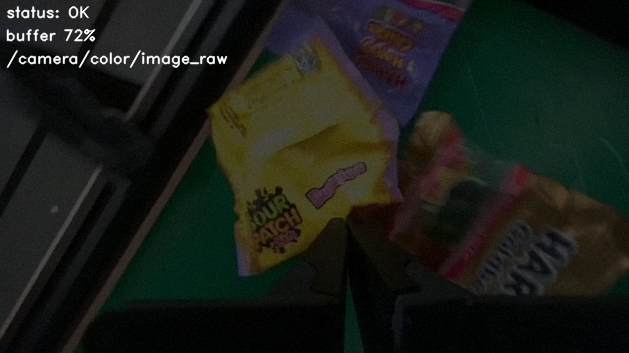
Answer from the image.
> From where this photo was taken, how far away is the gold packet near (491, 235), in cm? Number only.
10.4
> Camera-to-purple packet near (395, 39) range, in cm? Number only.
12.0
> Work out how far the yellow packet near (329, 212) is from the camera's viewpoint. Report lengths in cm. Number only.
10.6
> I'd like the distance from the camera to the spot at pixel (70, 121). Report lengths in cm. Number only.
12.6
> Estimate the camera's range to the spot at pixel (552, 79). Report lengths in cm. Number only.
11.1
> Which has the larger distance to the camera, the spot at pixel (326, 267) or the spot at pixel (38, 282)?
spot at pixel (38, 282)
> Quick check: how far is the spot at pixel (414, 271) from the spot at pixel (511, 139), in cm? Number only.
7.6
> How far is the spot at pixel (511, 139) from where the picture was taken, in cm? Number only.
11.5
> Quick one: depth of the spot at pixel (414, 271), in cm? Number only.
6.8
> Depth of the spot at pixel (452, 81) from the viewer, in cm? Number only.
12.0
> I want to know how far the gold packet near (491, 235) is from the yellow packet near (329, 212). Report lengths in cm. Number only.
5.4
